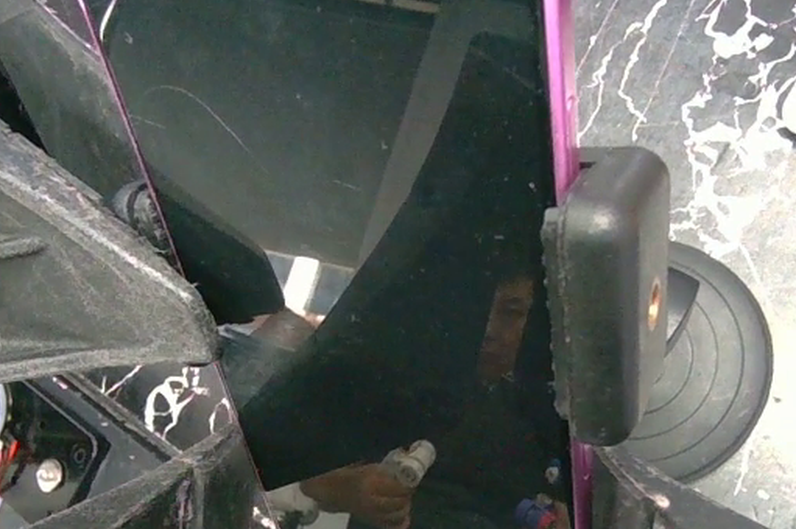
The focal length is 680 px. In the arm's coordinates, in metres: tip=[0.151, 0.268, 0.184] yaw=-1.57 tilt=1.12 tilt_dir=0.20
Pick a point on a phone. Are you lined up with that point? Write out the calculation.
Phone: at (351, 106)
Spot straight below the gripper: (416, 441)
Error right in the image ~ 0.022 m, after correcting for the viewing angle (in raw pixels, the point is left of the landing spot)
Error up in the image ~ 0.037 m
Image right, in the arm's axes = (cos(yaw), sin(yaw)) = (cos(-1.57), sin(-1.57)) = (0.001, -1.000)
Image up, in the arm's axes = (-sin(yaw), cos(yaw)) = (1.000, 0.001)
Move = error right * image right + error up * image up = 0.022 * (0.001, -1.000) + 0.037 * (1.000, 0.001) = (0.037, -0.022) m
Goal = tip + move = (0.151, 0.268) + (0.037, -0.022) = (0.188, 0.246) m
Distance to move = sqrt(0.037**2 + (-0.022)**2) = 0.043 m
Lined up (within 0.02 m)? 0.043 >= 0.02, so no
